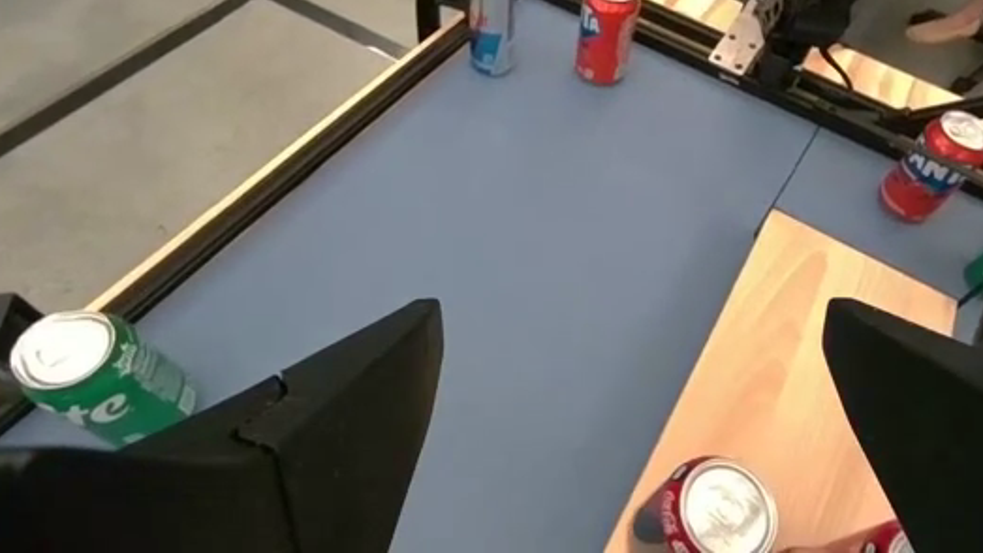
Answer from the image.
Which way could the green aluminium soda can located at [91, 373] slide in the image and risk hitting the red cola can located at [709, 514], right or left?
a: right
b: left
a: right
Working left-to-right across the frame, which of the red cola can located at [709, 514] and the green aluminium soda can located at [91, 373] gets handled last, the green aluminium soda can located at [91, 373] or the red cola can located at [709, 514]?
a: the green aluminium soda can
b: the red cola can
b: the red cola can
